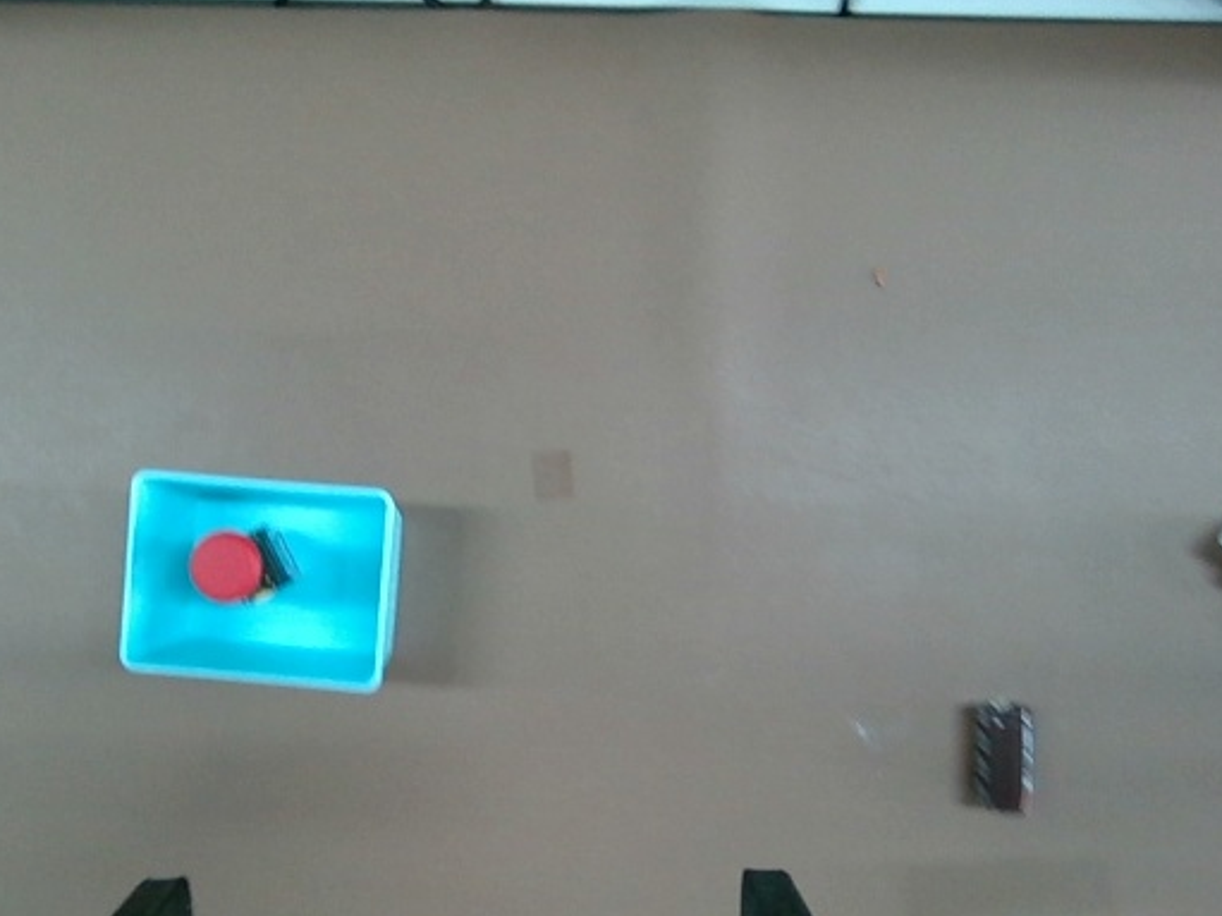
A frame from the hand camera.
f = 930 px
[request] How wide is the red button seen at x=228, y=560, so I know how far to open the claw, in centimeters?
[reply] 4.0 centimeters
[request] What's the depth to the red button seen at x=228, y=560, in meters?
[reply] 0.492 meters
